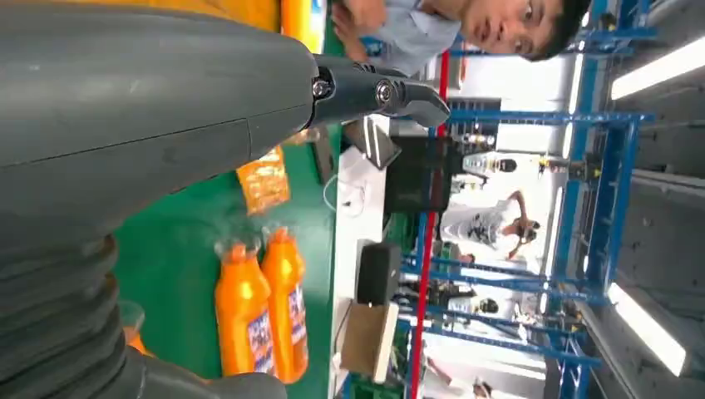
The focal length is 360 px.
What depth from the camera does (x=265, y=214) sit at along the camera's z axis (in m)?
0.607

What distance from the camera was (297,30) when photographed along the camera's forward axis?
56.3 cm

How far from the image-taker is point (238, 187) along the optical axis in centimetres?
53.3

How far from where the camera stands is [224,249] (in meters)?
0.512
